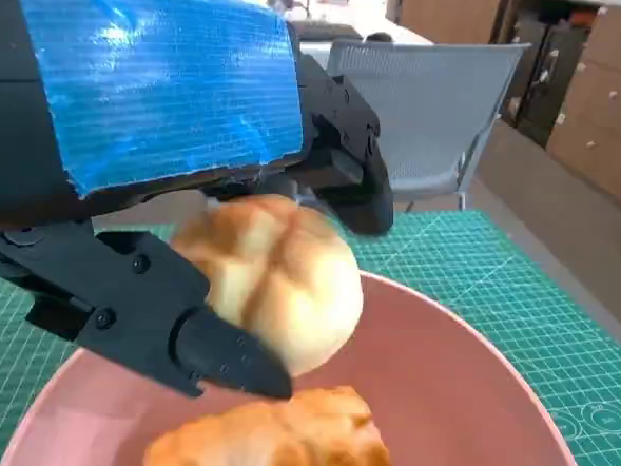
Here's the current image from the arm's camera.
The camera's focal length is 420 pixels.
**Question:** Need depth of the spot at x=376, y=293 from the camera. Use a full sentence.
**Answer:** The distance between the lens and the spot at x=376, y=293 is 22.0 centimetres.

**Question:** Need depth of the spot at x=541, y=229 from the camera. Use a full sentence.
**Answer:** The distance between the lens and the spot at x=541, y=229 is 181.7 centimetres.

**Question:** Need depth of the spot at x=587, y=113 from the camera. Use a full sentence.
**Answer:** The distance between the lens and the spot at x=587, y=113 is 212.3 centimetres.

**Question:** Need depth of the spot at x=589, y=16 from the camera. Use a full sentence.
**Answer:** The distance between the lens and the spot at x=589, y=16 is 223.4 centimetres.

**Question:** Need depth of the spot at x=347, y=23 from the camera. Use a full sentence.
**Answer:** The distance between the lens and the spot at x=347, y=23 is 122.8 centimetres.

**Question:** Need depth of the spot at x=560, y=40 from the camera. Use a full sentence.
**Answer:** The distance between the lens and the spot at x=560, y=40 is 239.6 centimetres.

